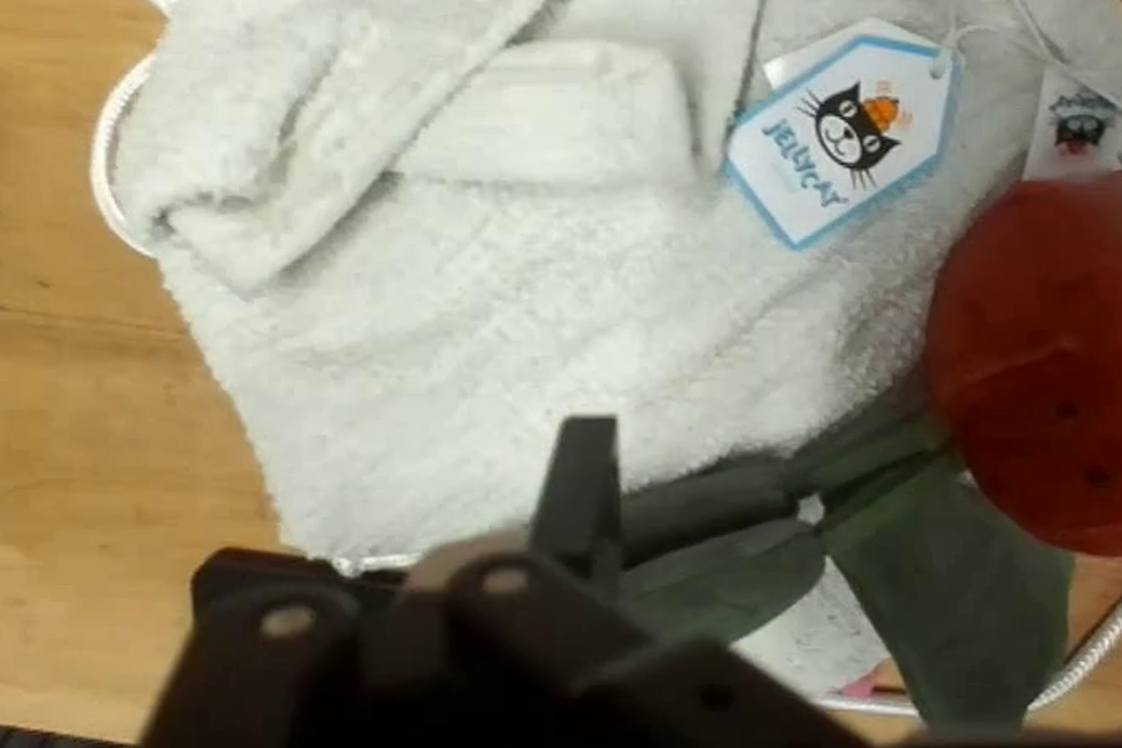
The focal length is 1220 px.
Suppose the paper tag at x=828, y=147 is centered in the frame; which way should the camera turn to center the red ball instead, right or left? right
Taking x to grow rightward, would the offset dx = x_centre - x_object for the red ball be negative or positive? negative
